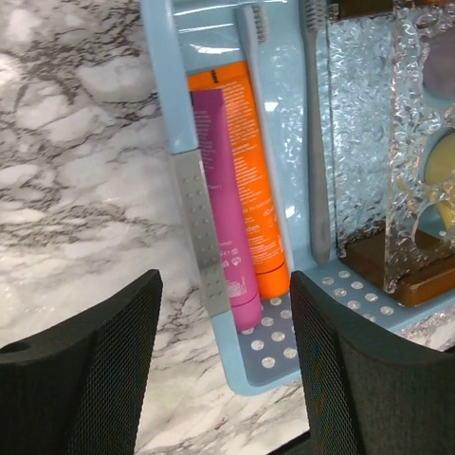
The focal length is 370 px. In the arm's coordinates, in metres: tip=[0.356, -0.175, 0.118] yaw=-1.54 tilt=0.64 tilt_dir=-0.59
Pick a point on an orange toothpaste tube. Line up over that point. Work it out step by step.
Orange toothpaste tube: pixel (231, 78)
Going straight down, the gripper lands at: (211, 262)
Gap right in the image ≈ 0.037 m
Gap up in the image ≈ 0.078 m
Image right, in the arm's axes = (cos(yaw), sin(yaw)) = (cos(-1.54), sin(-1.54)) = (0.031, -1.000)
Image up, in the arm's axes = (-sin(yaw), cos(yaw)) = (1.000, 0.031)
Move = gap right × image right + gap up × image up = 0.037 × (0.031, -1.000) + 0.078 × (1.000, 0.031) = (0.079, -0.035) m
Target = tip + move = (0.356, -0.175) + (0.079, -0.035) = (0.435, -0.210) m
Distance to move = √(0.079² + (-0.035)²) = 0.086 m
Lined up already (within 0.02 m)? 0.086 ≥ 0.02, so no
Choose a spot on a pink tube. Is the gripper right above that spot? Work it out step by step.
Pink tube: pixel (208, 101)
Going straight down, the gripper lands at: (211, 262)
Gap right in the image ≈ 0.015 m
Gap up in the image ≈ 0.066 m
Image right, in the arm's axes = (cos(yaw), sin(yaw)) = (cos(-1.54), sin(-1.54)) = (0.031, -1.000)
Image up, in the arm's axes = (-sin(yaw), cos(yaw)) = (1.000, 0.031)
Move = gap right × image right + gap up × image up = 0.015 × (0.031, -1.000) + 0.066 × (1.000, 0.031) = (0.066, -0.013) m
Target = tip + move = (0.356, -0.175) + (0.066, -0.013) = (0.422, -0.188) m
Distance to move = √(0.066² + (-0.013)²) = 0.067 m
Lined up (within 0.02 m)? 0.067 ≥ 0.02, so no
